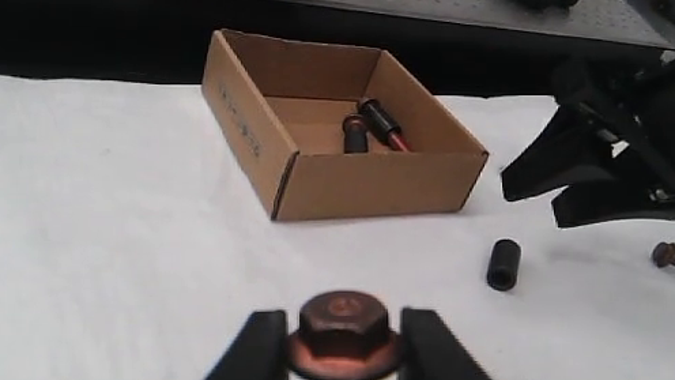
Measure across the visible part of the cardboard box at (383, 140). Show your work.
Physical size: about 18.3 cm
Edges: (218, 121), (486, 153)
Size in pixels = sqrt((486 - 218)^2 + (153 - 121)^2) = 270 px
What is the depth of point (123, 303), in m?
0.316
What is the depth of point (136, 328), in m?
0.306
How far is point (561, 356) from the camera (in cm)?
37.8
